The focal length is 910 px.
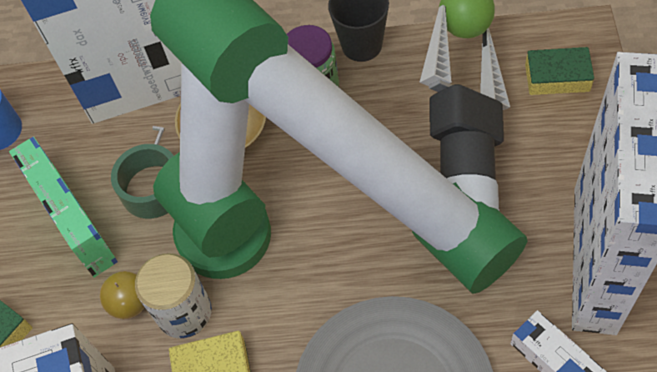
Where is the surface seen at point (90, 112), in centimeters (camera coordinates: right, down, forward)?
(-34.8, -10.8, 132.3)

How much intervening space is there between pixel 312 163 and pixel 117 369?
1.260 ft

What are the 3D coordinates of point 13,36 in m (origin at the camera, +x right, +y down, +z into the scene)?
(-0.808, -0.384, 2.321)

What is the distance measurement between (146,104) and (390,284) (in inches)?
18.24

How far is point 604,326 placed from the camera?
1.104m

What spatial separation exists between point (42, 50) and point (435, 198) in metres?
1.531

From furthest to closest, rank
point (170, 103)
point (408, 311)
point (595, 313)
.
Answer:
point (170, 103) → point (408, 311) → point (595, 313)

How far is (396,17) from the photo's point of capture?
2243mm

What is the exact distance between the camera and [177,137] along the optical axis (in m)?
1.323

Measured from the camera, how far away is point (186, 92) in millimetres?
969

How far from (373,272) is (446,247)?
122 mm

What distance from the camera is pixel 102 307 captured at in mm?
1165

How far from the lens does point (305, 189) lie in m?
1.262

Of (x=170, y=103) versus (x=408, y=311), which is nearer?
(x=408, y=311)

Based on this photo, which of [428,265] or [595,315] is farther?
[428,265]

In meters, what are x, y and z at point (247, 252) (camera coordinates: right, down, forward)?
(-0.106, 0.087, 1.184)

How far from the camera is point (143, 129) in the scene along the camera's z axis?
133.5 cm

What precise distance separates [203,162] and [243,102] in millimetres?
97

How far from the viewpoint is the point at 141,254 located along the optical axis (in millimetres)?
1235

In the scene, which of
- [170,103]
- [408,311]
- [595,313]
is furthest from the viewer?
[170,103]

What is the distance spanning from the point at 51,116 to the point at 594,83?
2.632 ft

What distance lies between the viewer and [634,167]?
895 millimetres
